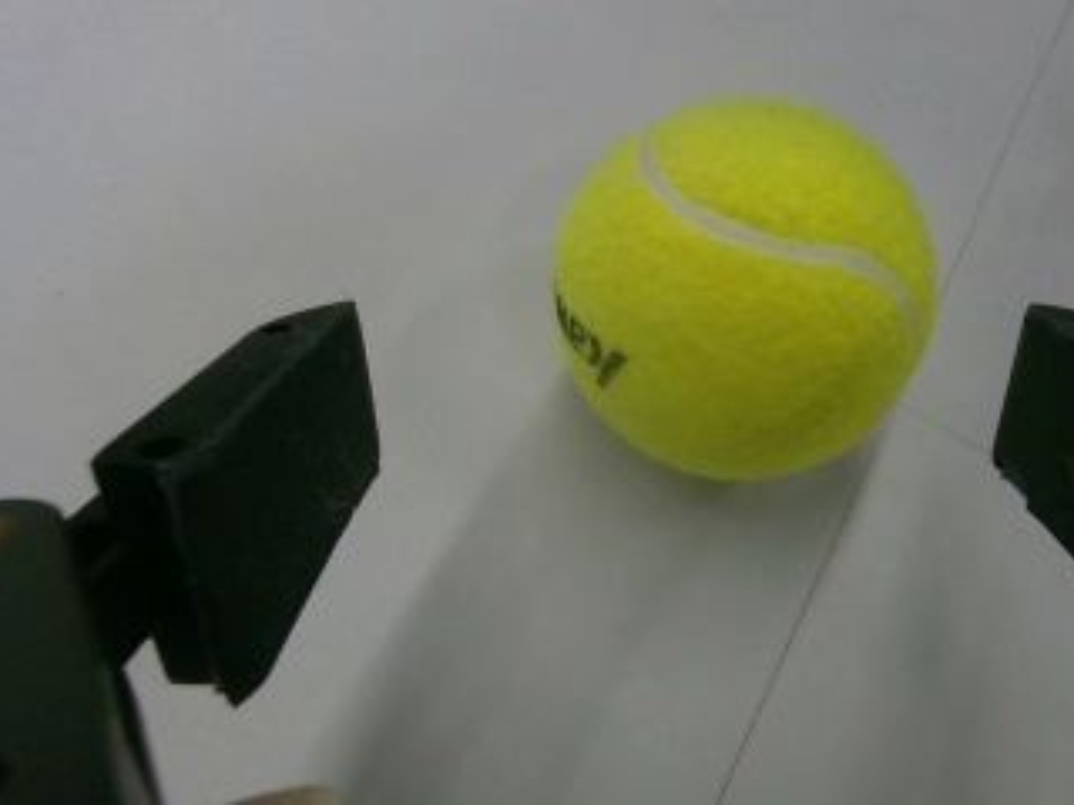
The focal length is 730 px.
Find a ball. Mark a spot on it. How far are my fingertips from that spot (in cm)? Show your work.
Where the fingertips would meet: at (705, 415), depth ≈ 11.2 cm
Ball: at (743, 293), depth ≈ 10.1 cm
Forward = object depth − fingertip depth = 10.1 − 11.2 = -1.1 cm
Right of the fingertips ≈ 0.4 cm
Down from the fingertips ≈ -1.7 cm
Total distance = √(forward² + right² + down²) = √((-1.1)² + 0.4² + (-1.7)²) = 2.1 cm
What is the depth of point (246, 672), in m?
0.070
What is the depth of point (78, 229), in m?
0.156
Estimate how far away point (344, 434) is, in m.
0.089
